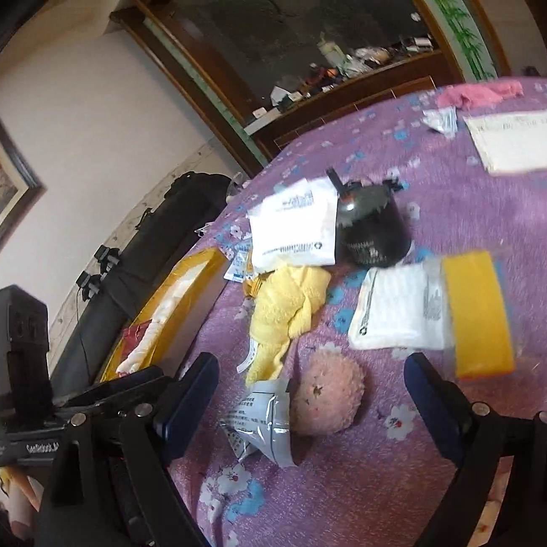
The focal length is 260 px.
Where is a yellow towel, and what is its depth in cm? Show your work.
Location: (293, 293)
Opposite edges: (254, 310), (300, 335)
Size in the image = sqrt((300 - 254)**2 + (335 - 310)**2) = 52 px
Physical size ~ 4.2 cm
Distance = focal length * physical size / size in the image = 260 * 4.2 / 52 = 21.0 cm
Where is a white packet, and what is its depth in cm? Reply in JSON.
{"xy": [293, 227], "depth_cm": 20.9}
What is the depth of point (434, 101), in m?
0.43
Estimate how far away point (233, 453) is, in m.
0.16
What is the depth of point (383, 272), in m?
0.20
